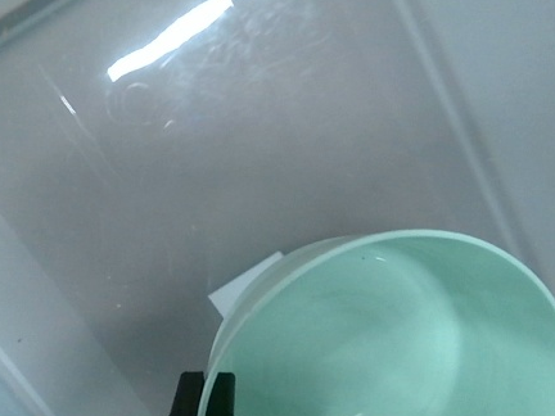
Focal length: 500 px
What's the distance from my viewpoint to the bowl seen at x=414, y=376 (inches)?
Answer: 8.0 in
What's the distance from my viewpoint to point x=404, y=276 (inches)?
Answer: 7.6 in
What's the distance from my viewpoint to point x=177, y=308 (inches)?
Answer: 8.2 in
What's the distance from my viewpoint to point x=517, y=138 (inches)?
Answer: 8.4 in
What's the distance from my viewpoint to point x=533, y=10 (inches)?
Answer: 7.9 in
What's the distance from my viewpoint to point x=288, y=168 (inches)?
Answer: 7.9 in
